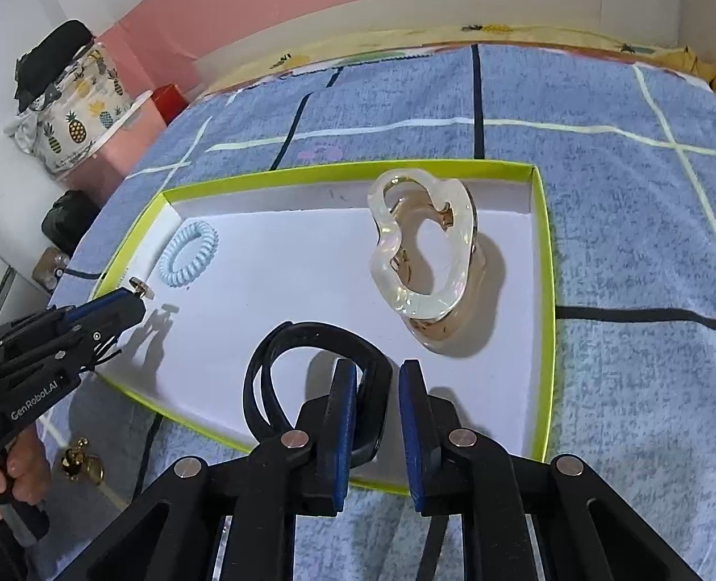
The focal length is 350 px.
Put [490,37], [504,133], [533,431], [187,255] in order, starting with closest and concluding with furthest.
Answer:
[533,431], [504,133], [187,255], [490,37]

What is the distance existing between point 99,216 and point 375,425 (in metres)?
0.451

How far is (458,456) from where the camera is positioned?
72mm

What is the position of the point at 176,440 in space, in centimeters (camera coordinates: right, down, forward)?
(-10.2, 8.3, 16.3)

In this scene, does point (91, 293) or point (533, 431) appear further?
point (91, 293)

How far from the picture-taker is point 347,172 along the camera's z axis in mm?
193

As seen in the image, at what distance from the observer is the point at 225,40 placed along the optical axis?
116.9 centimetres

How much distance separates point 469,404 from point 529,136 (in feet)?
0.619

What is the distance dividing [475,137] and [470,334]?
150mm

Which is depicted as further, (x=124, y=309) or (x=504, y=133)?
(x=504, y=133)

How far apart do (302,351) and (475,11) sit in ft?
4.117

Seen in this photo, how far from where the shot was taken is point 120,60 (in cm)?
118.5

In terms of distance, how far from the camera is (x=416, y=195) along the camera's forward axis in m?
0.160

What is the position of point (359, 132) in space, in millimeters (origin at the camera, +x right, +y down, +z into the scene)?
(0, -126, 261)

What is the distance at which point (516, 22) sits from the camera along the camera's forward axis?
830mm

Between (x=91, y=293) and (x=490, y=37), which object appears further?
(x=490, y=37)

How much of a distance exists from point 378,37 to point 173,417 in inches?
51.95

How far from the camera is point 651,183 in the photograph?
159 millimetres

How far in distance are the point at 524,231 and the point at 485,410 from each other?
9.6 centimetres

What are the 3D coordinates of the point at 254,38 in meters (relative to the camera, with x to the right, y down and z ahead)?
(-0.452, -1.052, 1.146)

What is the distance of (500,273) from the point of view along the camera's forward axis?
0.161 meters

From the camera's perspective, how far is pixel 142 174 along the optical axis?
14.68 inches

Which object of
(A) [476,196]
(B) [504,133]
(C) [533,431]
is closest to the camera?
(C) [533,431]
